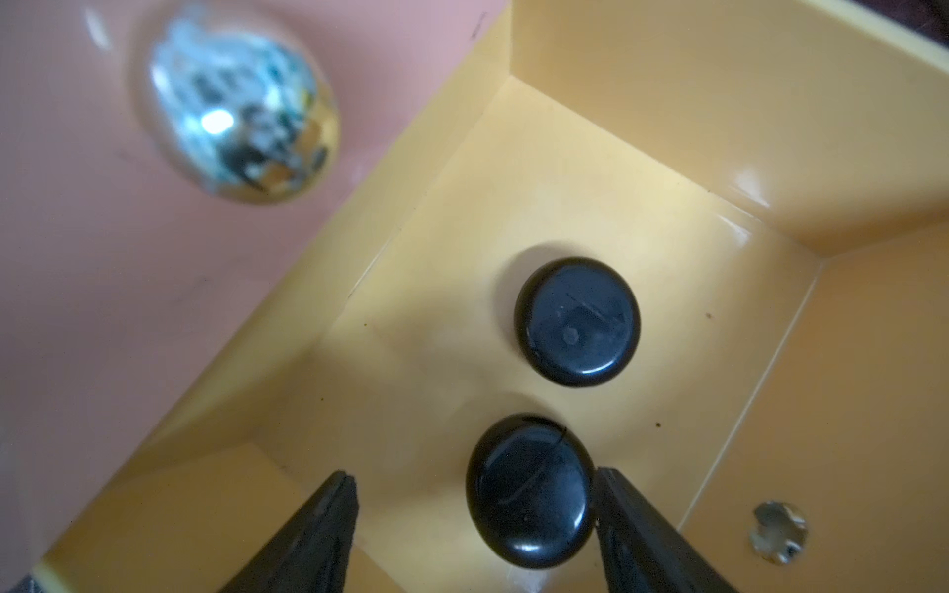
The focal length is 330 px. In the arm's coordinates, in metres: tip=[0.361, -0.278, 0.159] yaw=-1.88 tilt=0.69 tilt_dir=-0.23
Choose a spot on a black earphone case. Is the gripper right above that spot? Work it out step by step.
Black earphone case: pixel (532, 493)
Spot straight below the gripper: (479, 458)
Error right in the image ~ 0.019 m
Error up in the image ~ -0.010 m
Image right, in the arm's axes = (cos(yaw), sin(yaw)) = (cos(-1.88), sin(-1.88)) = (-0.304, -0.953)
Image up, in the arm's axes = (-sin(yaw), cos(yaw)) = (0.953, -0.304)
Move = error right * image right + error up * image up = 0.019 * (-0.304, -0.953) + (-0.010) * (0.953, -0.304) = (-0.015, -0.015) m
Goal = tip + move = (0.361, -0.278) + (-0.015, -0.015) = (0.346, -0.293) m
Distance to move = sqrt((-0.015)**2 + (-0.015)**2) = 0.021 m
Lined up (within 0.02 m)? 0.021 >= 0.02, so no
